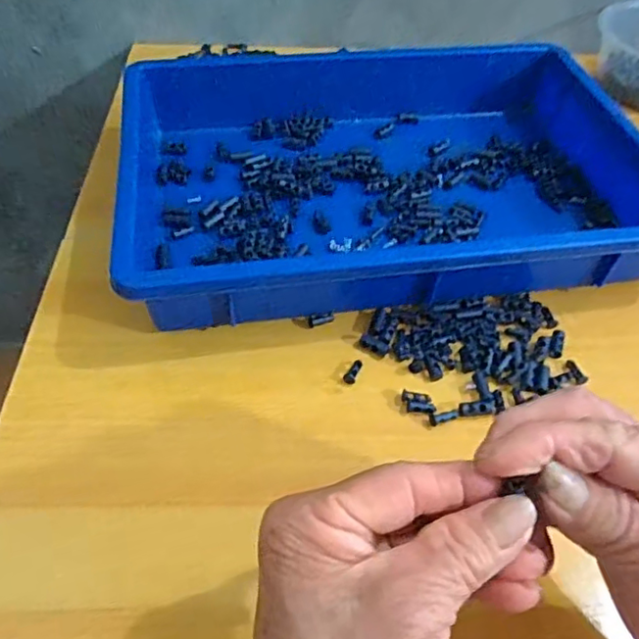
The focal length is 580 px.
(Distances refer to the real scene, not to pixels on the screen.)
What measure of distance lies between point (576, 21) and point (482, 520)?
23.86 inches

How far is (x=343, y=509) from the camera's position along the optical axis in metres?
0.193

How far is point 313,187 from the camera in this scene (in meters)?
0.442

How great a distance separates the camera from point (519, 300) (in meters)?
0.382

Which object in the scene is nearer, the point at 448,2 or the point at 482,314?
the point at 482,314

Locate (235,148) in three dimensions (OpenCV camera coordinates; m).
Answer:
(-0.068, -0.140, 0.474)

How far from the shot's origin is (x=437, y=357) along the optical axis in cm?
34.8

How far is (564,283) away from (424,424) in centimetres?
14.8

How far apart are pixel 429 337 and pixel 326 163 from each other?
0.591 ft

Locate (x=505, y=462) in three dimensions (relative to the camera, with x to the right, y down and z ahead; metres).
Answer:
(0.062, 0.047, 0.193)

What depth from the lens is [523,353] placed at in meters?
0.356

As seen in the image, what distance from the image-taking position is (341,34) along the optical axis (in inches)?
23.29

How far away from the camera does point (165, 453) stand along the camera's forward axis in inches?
12.30

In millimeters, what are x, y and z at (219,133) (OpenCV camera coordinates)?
(-84, -155, 483)

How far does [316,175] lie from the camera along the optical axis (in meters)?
0.450

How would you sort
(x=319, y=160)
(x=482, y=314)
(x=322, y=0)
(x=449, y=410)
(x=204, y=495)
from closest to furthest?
(x=204, y=495)
(x=449, y=410)
(x=482, y=314)
(x=319, y=160)
(x=322, y=0)

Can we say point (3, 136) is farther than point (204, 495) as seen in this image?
Yes

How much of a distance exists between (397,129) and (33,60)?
397mm

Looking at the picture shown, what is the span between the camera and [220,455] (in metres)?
0.310

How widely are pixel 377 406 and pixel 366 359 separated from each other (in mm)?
33

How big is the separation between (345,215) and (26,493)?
0.270 m

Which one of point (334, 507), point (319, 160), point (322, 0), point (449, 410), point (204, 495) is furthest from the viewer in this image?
point (322, 0)

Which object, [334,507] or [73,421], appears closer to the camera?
[334,507]
